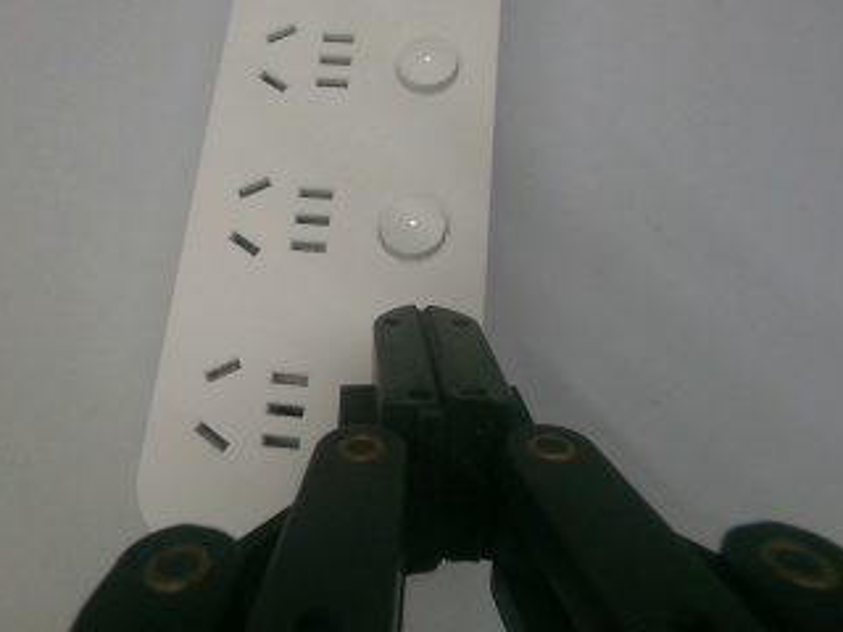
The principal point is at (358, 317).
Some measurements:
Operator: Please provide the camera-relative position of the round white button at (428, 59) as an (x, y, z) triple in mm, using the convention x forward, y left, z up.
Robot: (129, -16, 59)
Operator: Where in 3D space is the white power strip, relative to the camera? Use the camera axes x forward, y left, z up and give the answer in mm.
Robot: (122, 4, 20)
